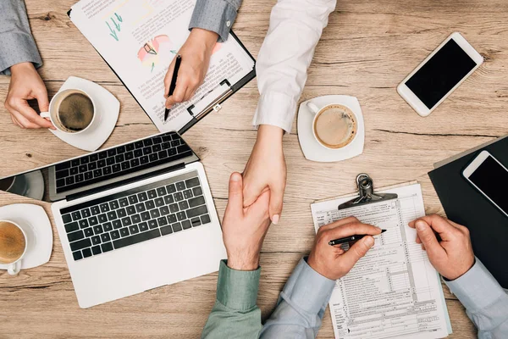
Relative to the camera, the shirt cuff located at (x=476, y=287) sits at a depth of 36 in.
In camera coordinates, the white saucer located at (x=102, y=116) has a depth of 38 in.
In camera coordinates, the metal clip on clipboard located at (x=367, y=193) has a depth of 37 in.
The spot at (x=78, y=208) sits 37 in from the camera.
The Euclidean distance from the clipboard located at (x=209, y=97) to the white smartphone located at (x=439, y=75) measures 16 in.
